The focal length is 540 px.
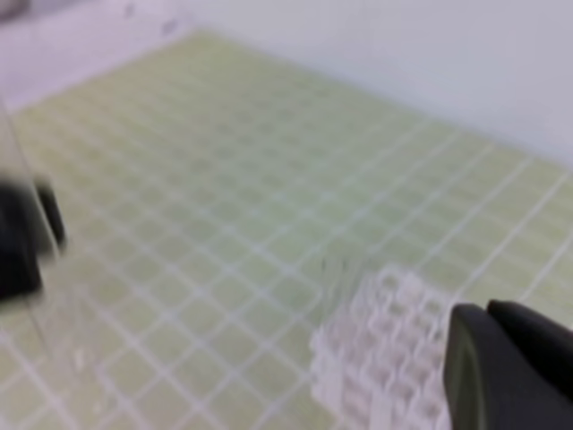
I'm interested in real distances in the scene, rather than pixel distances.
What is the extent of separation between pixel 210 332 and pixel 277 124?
1.232ft

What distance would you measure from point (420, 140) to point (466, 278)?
25.3cm

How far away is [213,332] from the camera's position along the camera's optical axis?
499mm

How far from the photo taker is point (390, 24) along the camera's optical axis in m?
0.741

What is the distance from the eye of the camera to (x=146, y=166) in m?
0.717

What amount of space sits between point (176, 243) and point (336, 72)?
16.57 inches

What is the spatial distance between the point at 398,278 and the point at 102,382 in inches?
10.46

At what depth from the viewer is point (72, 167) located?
72.5cm

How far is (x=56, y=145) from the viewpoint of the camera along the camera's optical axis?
2.538 feet

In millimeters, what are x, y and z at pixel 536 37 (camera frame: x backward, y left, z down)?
(-612, -289, -215)

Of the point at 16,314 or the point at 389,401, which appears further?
the point at 16,314

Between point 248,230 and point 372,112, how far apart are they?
0.301 meters

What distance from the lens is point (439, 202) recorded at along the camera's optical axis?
0.624 meters

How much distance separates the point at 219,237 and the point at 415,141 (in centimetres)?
30.2

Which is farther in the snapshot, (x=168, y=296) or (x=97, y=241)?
(x=97, y=241)

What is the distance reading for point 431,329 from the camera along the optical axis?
0.413 meters

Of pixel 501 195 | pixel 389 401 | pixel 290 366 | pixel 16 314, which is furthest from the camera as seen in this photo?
pixel 501 195

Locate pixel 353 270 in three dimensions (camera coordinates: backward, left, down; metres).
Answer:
(-0.548, -0.077, 0.041)

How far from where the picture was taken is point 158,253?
0.586m

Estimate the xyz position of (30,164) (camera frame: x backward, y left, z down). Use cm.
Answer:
(-74.0, 33.2, -8.9)

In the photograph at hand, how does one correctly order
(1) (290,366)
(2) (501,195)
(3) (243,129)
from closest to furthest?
1. (1) (290,366)
2. (2) (501,195)
3. (3) (243,129)

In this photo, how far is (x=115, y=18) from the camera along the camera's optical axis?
119.3 cm

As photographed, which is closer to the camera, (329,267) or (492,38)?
(329,267)
